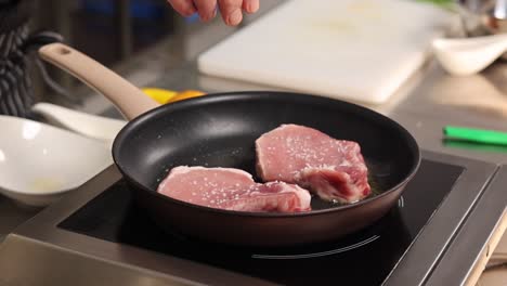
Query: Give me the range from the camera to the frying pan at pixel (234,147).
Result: 55 in
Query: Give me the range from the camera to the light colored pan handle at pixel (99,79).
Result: 56 in
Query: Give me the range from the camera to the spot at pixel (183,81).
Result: 67 in
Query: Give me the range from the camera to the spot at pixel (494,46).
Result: 66 in
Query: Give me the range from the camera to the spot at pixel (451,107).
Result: 64 in
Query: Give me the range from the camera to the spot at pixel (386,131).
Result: 53 in
